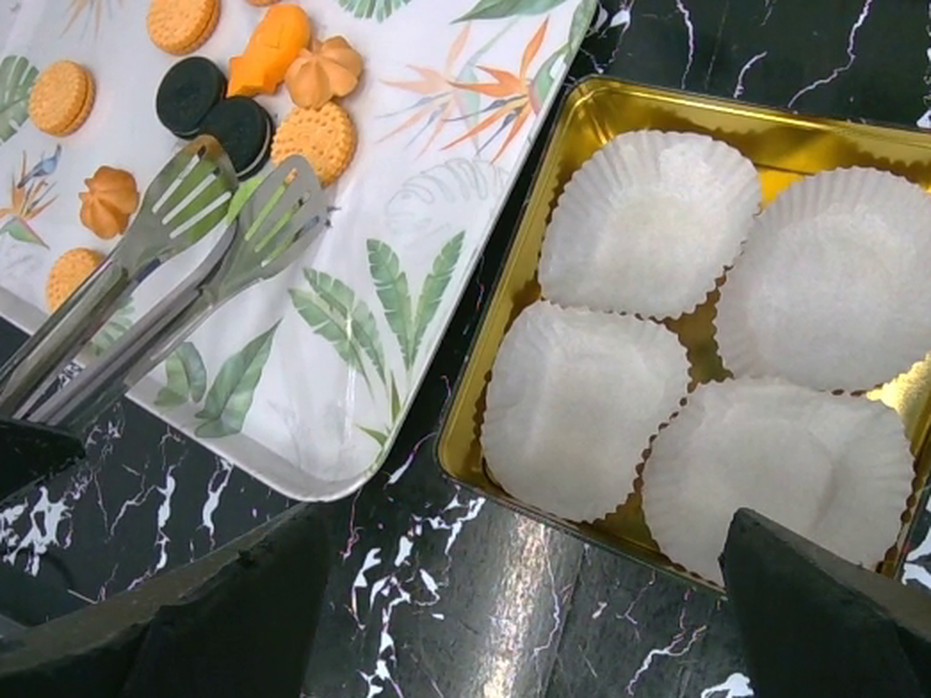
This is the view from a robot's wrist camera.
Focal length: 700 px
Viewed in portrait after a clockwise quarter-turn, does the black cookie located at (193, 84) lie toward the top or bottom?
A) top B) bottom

A

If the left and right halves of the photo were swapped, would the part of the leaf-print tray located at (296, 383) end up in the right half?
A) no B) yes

B

